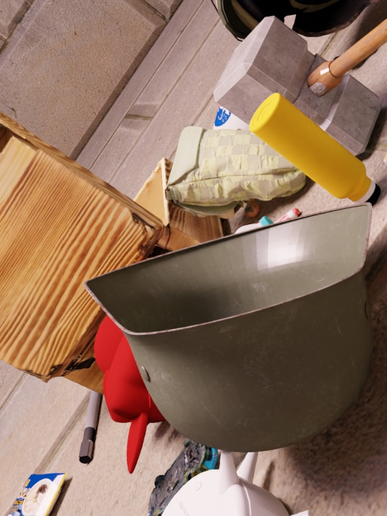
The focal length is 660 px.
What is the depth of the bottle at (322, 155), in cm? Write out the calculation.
Endpoints: (258, 107), (376, 200)
Physical size ≈ 14.5 cm
Size in the image = √((376 − 258)² + (200 − 107)²) = 150 px
Depth = focal length × physical size / size in the image = 660 × 14.5 / 150 = 63.8 cm
